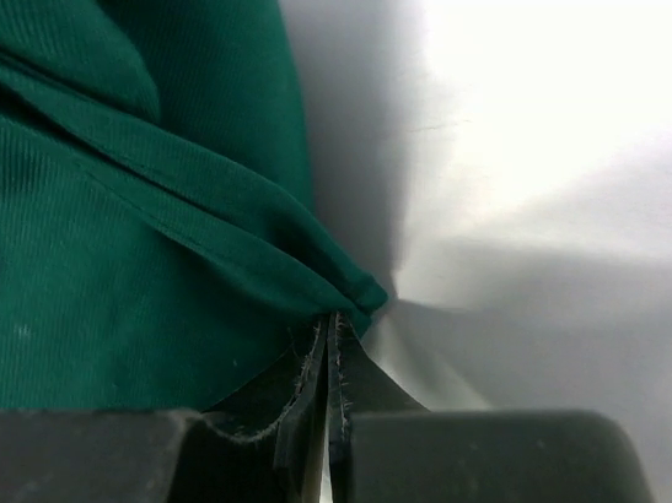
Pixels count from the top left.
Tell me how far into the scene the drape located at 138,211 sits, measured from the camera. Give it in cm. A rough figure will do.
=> Looking through the camera, the drape located at 138,211 is about 11 centimetres away.
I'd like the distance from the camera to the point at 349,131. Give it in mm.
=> The distance from the camera to the point at 349,131 is 159 millimetres.
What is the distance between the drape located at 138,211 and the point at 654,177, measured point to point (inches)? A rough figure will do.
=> Taking depth into account, the drape located at 138,211 and the point at 654,177 are 4 inches apart.
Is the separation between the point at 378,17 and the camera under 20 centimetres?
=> Yes
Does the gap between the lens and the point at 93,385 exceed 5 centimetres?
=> Yes
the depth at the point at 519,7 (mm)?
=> The point at 519,7 is at a depth of 102 millimetres.
